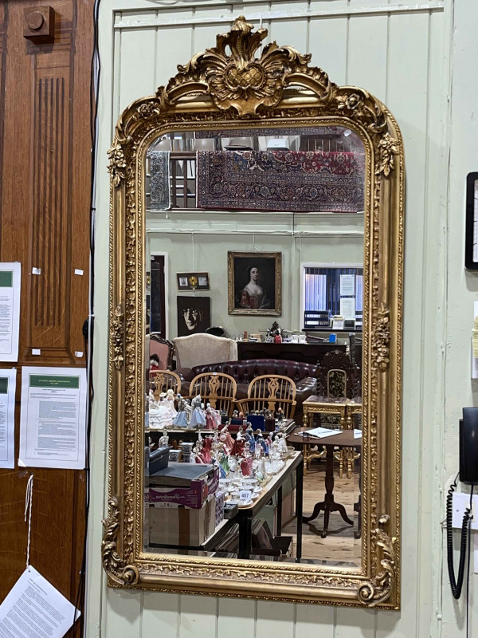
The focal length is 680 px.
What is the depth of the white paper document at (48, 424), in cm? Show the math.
Edges: (54, 367), (51, 468)
Physical span ≈ 31.9 cm
Apparent span = √((54 - 51)² + (468 - 367)²) = 101 px
Depth = focal length × physical span / apparent span = 680 × 31.9 / 101 = 214.8 cm
